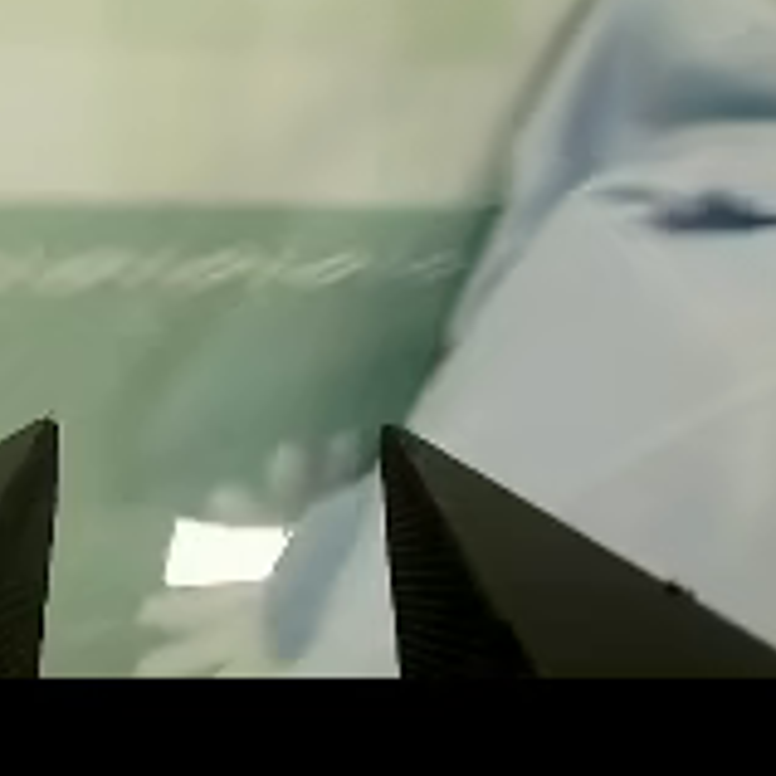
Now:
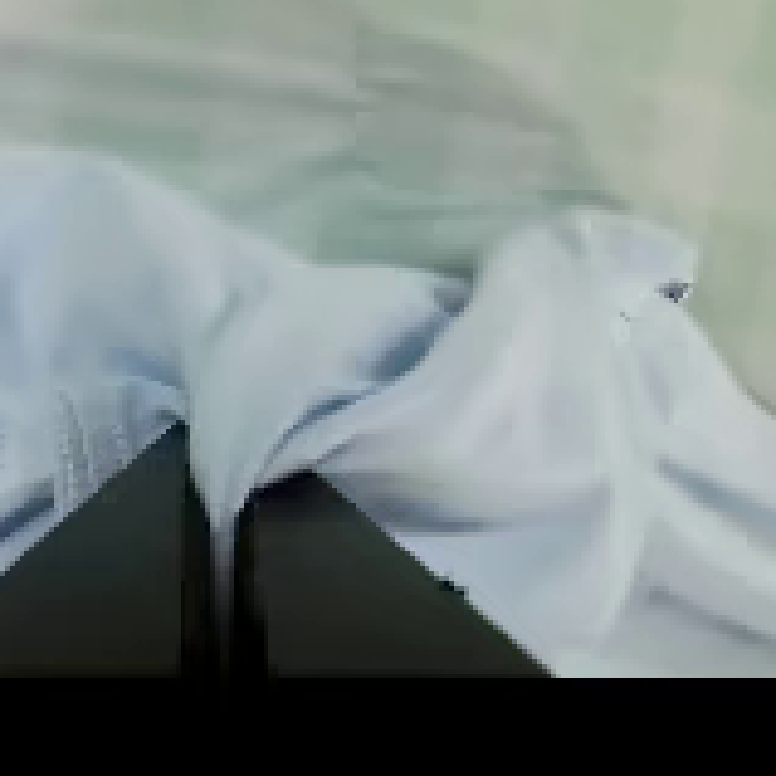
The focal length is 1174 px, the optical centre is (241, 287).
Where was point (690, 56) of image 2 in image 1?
out of view
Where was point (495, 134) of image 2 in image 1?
out of view
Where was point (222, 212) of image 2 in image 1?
out of view
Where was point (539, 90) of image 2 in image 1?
out of view
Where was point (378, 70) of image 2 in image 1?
out of view
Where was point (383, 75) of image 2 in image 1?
out of view
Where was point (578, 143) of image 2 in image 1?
out of view
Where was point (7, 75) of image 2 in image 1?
out of view
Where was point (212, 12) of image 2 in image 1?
out of view
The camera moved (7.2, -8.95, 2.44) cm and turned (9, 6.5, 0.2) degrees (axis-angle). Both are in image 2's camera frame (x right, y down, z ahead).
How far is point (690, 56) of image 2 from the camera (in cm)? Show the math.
In image 1: out of view, so can't triangulate
Depth by eye ≈ 36.4 cm
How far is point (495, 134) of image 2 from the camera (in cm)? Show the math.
In image 1: out of view, so can't triangulate
Depth by eye ≈ 33.6 cm
